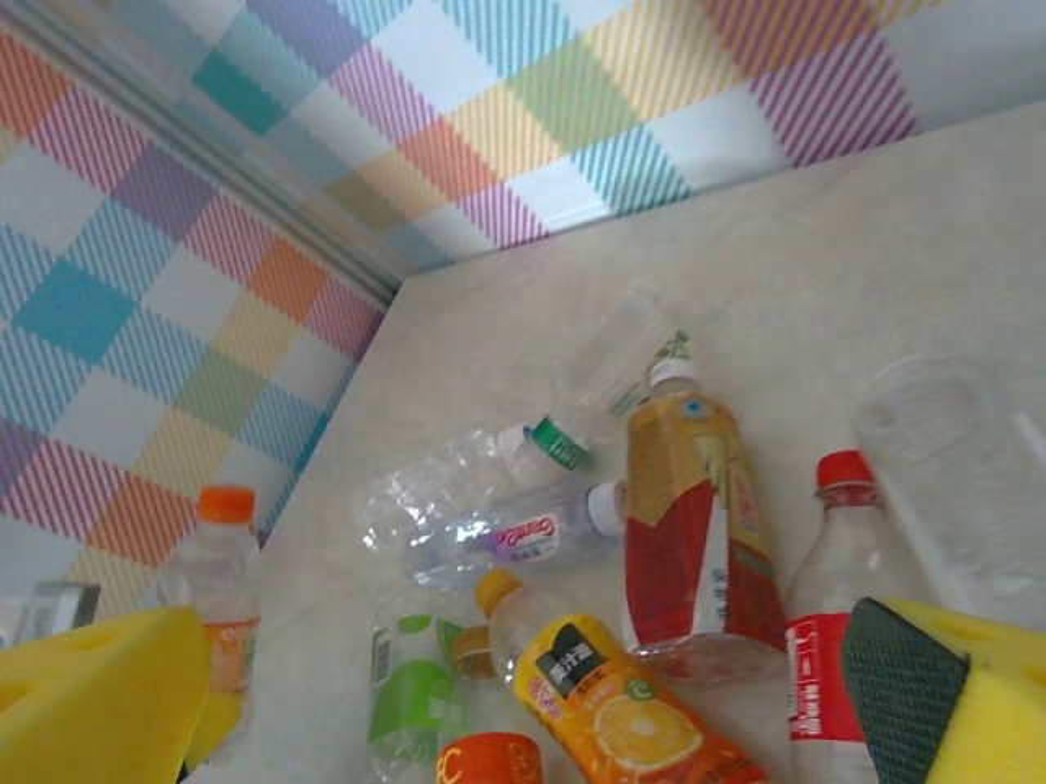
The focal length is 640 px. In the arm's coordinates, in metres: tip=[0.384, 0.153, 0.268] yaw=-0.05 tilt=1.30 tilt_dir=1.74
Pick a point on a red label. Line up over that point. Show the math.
Red label: pixel (822, 714)
Going straight down, the gripper lands: below the image
Gap right in the image ~ -0.015 m
Gap up in the image ~ 0.038 m
Image right, in the arm's axes = (cos(yaw), sin(yaw)) = (cos(-0.05), sin(-0.05)) = (0.999, -0.050)
Image up, in the arm's axes = (-sin(yaw), cos(yaw)) = (0.050, 0.999)
Move = gap right * image right + gap up * image up = -0.015 * (0.999, -0.050) + 0.038 * (0.050, 0.999) = (-0.013, 0.039) m
New position = tip + move = (0.384, 0.153) + (-0.013, 0.039) = (0.371, 0.192) m
Distance to move = sqrt((-0.013)**2 + 0.039**2) = 0.041 m
Lined up to begin with (within 0.02 m)? 0.041 >= 0.02, so no
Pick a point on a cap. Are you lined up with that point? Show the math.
Cap: pixel (226, 505)
Going straight down, the gripper lands: below the image
Gap right in the image ~ -0.261 m
Gap up in the image ~ 0.167 m
Image right, in the arm's axes = (cos(yaw), sin(yaw)) = (cos(-0.05), sin(-0.05)) = (0.999, -0.050)
Image up, in the arm's axes = (-sin(yaw), cos(yaw)) = (0.050, 0.999)
Move = gap right * image right + gap up * image up = -0.261 * (0.999, -0.050) + 0.167 * (0.050, 0.999) = (-0.252, 0.180) m
New position = tip + move = (0.384, 0.153) + (-0.252, 0.180) = (0.132, 0.333) m
Distance to move = sqrt((-0.252)**2 + 0.180**2) = 0.310 m
Lined up (within 0.02 m)? 0.310 >= 0.02, so no
